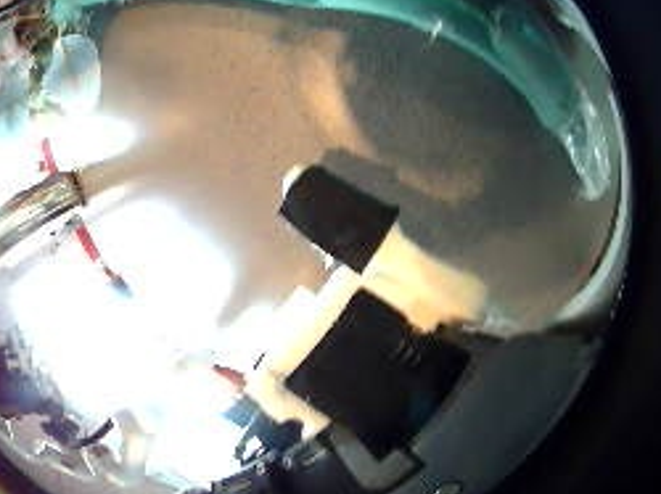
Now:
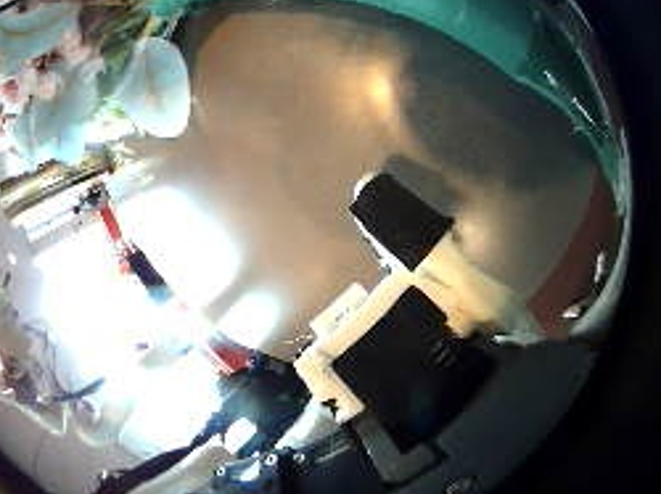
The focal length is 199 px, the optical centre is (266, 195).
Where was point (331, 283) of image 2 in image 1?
hidden
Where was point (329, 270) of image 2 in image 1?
hidden
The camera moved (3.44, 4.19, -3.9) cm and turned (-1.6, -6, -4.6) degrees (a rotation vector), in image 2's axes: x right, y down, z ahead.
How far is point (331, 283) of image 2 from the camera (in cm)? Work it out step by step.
Match in image 1: hidden, so can't triangulate
Estimated depth: about 12.1 cm
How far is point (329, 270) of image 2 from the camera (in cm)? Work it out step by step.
Match in image 1: hidden, so can't triangulate
Estimated depth: about 11.7 cm
